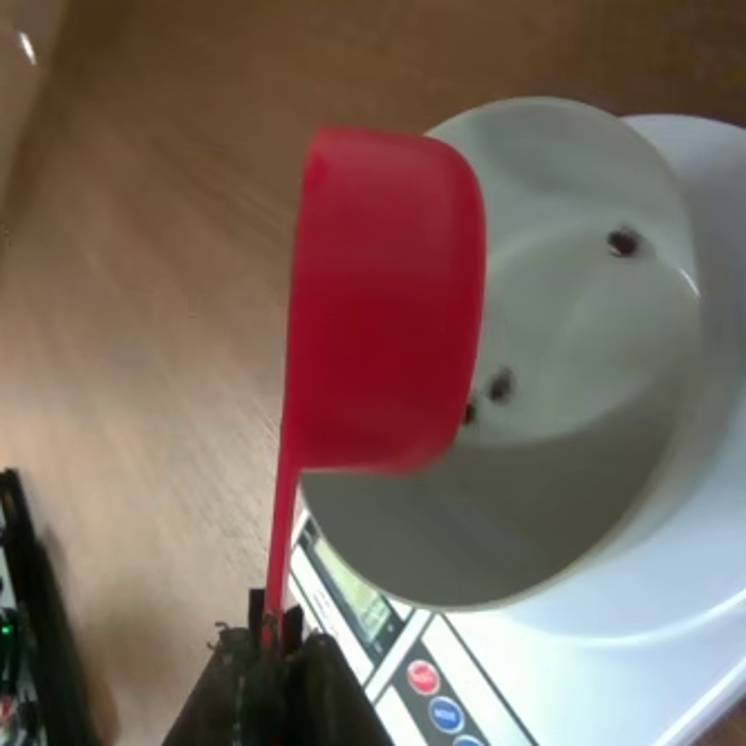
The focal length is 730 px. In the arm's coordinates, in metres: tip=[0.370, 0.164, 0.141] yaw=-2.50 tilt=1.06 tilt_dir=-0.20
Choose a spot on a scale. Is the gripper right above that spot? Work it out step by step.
Scale: at (554, 641)
Where the gripper would land: (689, 646)
Gap right in the picture ≈ -0.040 m
Gap up in the picture ≈ 0.000 m
Picture right, in the arm's axes = (cos(yaw), sin(yaw)) = (cos(-2.50), sin(-2.50)) = (-0.801, -0.598)
Picture up, in the arm's axes = (-sin(yaw), cos(yaw)) = (0.598, -0.801)
Move = gap right × picture right + gap up × picture up = -0.040 × (-0.801, -0.598) + 0.000 × (0.598, -0.801) = (0.032, 0.024) m
Target = tip + move = (0.370, 0.164) + (0.032, 0.024) = (0.402, 0.188) m
Distance to move = √(0.032² + 0.024²) = 0.040 m
Lined up (within 0.02 m)? 0.040 ≥ 0.02, so no
